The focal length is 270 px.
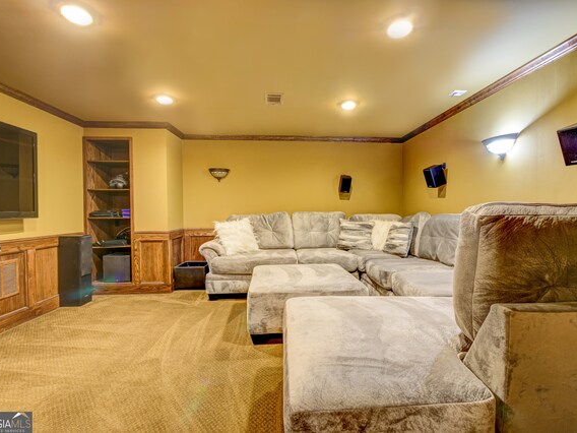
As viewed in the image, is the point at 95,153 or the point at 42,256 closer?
the point at 42,256

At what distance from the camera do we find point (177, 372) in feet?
5.77

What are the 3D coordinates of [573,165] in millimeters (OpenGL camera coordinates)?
(1962, 352, -1794)

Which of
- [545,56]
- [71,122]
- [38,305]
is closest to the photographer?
[545,56]

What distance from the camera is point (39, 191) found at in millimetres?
2916

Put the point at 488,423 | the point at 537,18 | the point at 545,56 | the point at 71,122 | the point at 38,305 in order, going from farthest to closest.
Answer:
the point at 71,122
the point at 38,305
the point at 545,56
the point at 537,18
the point at 488,423

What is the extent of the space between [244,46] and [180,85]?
3.13 ft

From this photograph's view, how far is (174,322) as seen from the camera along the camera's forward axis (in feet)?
8.37

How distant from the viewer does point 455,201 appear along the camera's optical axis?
3144 millimetres

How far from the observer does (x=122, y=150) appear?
157 inches

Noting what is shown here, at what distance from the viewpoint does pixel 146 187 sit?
11.9ft

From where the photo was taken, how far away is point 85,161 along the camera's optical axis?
3572 mm

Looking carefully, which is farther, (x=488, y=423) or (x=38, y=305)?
(x=38, y=305)

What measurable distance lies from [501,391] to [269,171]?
3.97 meters

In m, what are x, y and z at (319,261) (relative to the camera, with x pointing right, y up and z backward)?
(0.39, -0.57, -3.33)

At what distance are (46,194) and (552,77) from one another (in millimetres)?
4854

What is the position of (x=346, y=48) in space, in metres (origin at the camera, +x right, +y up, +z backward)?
(0.43, 1.23, -1.94)

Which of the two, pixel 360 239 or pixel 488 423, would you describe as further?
pixel 360 239

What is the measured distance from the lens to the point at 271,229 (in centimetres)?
400

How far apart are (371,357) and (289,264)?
217 cm

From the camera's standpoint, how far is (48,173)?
3.04m

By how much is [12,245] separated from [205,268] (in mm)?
1903

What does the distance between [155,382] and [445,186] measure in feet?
11.7
